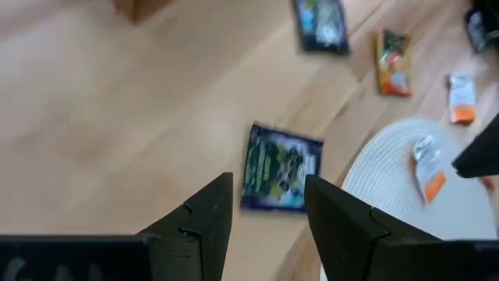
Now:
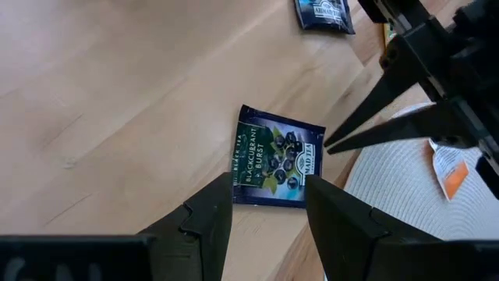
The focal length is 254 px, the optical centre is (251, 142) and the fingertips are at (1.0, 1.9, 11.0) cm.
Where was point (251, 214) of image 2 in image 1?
[259, 219]
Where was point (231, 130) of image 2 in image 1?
[244, 144]
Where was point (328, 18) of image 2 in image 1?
[328, 40]
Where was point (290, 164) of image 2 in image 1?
[293, 175]
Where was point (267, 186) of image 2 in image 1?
[273, 194]
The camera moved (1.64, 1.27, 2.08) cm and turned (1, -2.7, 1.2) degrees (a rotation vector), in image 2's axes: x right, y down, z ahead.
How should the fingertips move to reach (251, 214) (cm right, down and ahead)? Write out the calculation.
In image 1: (259, 219)
Lens distortion: small
Without the rotation = (259, 219) rotated by (-1, 2.7, -1.2) degrees = (273, 224)
Shift in x = 273 - 251 = 22 px
Pixels from centre = 273 - 251 = 22 px
Depth = (focal length * move right - pixels from centre * move ahead) / shift = (254 * 1.64 - 22 * 2.08) / 22 = (416.56 - 45.76) / 22 = 370.8 / 22 = 16.9 cm
Right of the camera = (x - centre x) * depth / focal length = (251 - 251) * 16.9 / 254 = 0.0 cm
Down from the camera = (y - centre y) * depth / focal length = (214 - 142) * 16.9 / 254 = 4.8 cm
Offset = (right, down, depth) - fingertips = (0.0, 4.8, 16.9) - (1.0, 1.9, 11.0) = (-1.0, 2.9, 5.9) cm
Between the fingers? no
